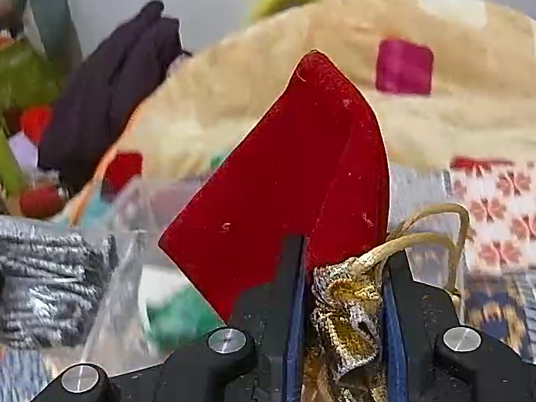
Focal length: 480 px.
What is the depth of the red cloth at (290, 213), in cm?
13.7
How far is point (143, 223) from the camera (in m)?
0.368
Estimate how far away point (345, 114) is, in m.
0.138
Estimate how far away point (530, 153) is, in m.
0.568
